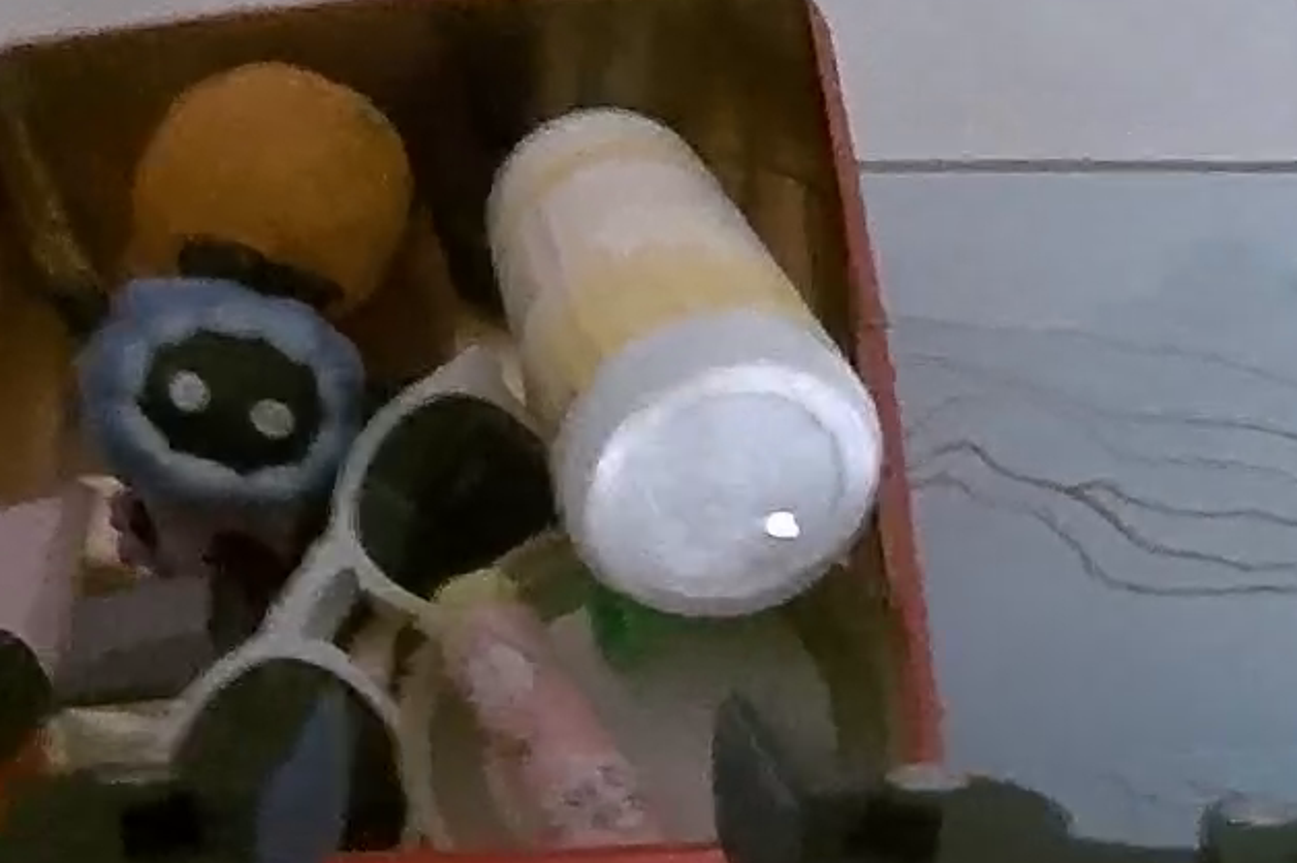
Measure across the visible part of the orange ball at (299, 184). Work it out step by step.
Actual size ~ 5.5 cm
Endpoints: (140, 153), (413, 206)
Apparent size = sqrt((413 - 140)**2 + (206 - 153)**2) = 278 px
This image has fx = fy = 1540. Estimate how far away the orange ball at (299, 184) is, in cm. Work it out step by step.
Distance = focal length * actual size / apparent size = 1540 * 5.5 / 278 = 30.5 cm
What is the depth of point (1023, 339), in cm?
30.3
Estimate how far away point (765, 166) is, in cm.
32.1
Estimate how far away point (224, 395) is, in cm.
25.2
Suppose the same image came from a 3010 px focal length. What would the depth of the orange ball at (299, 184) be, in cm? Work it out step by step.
Distance = focal length * actual size / apparent size = 3010 * 5.5 / 278 = 59.6 cm
